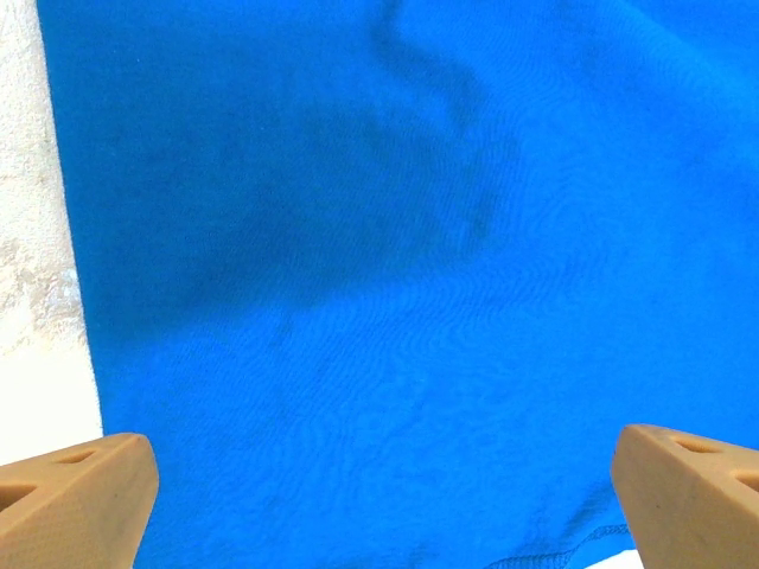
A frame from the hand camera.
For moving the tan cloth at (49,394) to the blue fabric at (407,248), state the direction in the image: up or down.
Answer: up
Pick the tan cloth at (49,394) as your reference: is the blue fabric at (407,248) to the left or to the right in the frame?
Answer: right
